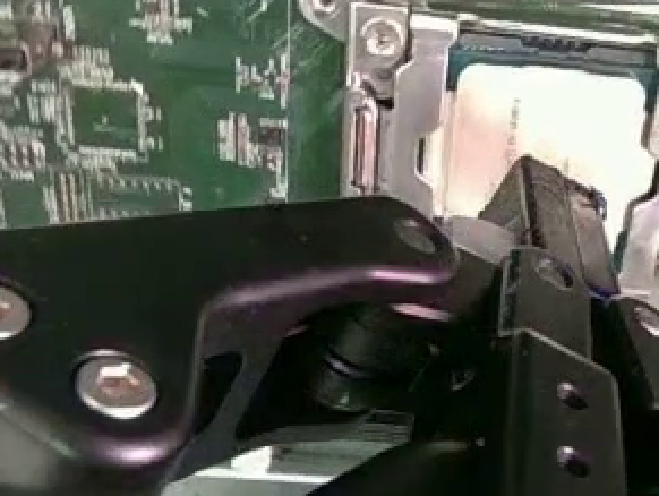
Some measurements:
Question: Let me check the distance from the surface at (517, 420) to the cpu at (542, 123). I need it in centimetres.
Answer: 11.0 cm

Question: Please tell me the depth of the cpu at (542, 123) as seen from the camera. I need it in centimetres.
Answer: 18.1 cm

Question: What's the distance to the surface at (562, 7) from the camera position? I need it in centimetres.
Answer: 17.6 cm

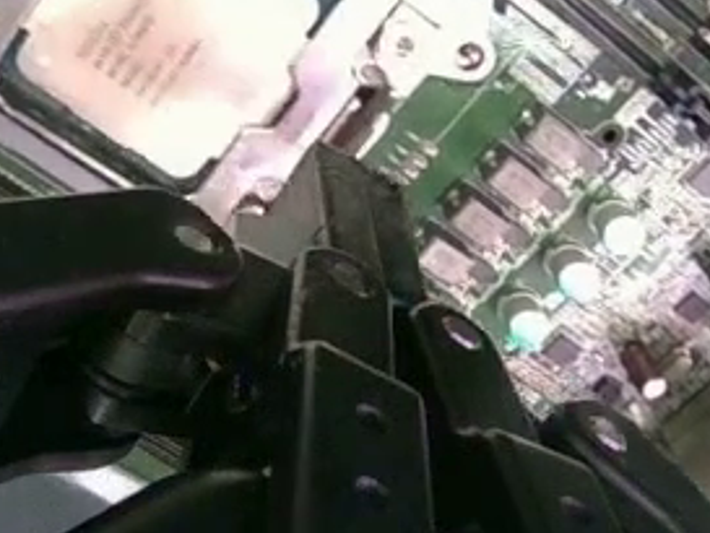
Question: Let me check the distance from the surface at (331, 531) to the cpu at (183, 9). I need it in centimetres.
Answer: 12.3 cm

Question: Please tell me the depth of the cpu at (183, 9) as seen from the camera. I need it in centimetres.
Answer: 17.7 cm

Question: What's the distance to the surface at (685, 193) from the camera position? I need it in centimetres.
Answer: 21.0 cm

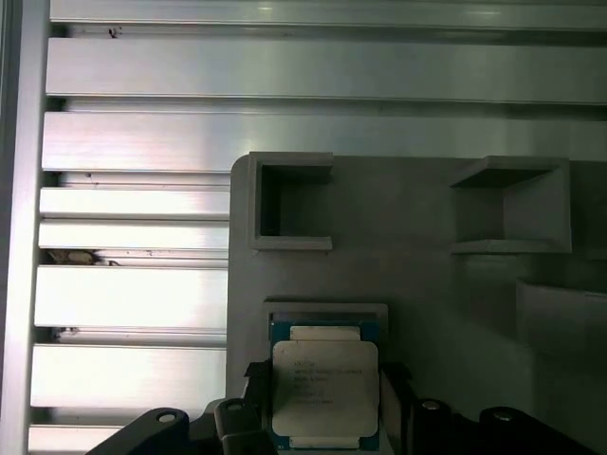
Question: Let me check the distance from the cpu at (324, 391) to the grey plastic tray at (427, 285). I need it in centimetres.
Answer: 7.3 cm

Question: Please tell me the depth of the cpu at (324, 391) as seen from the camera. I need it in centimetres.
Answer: 14.4 cm

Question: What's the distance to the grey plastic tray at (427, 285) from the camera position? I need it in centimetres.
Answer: 18.2 cm

